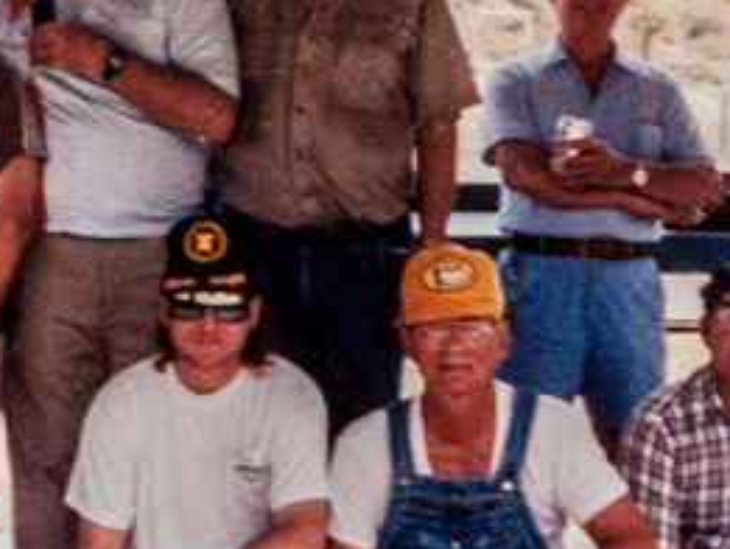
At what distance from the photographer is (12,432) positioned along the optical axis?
11.4 ft

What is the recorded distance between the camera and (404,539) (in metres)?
3.20

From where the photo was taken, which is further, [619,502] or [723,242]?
[723,242]

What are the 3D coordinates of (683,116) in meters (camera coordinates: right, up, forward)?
(0.69, 0.35, 4.07)

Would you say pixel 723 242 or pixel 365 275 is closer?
pixel 365 275

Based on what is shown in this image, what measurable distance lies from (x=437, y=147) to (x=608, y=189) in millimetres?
436

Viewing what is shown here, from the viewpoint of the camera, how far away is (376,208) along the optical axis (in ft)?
11.7

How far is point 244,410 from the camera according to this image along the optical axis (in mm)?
3238

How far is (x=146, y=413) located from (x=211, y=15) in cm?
77

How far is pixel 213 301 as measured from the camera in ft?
10.3

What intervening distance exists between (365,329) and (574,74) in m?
0.82

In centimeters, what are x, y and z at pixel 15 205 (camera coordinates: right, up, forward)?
(-65, 13, 331)

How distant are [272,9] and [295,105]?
195mm

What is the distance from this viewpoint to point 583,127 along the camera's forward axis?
3833mm

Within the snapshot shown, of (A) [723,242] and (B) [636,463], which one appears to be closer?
(B) [636,463]

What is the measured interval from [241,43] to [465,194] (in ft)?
4.42

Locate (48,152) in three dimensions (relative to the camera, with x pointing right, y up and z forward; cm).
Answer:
(-60, 23, 336)

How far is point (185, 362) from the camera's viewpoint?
3235 mm

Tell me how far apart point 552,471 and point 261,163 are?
0.84m

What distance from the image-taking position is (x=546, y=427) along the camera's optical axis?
3.21 meters

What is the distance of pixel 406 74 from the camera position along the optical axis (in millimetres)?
3592
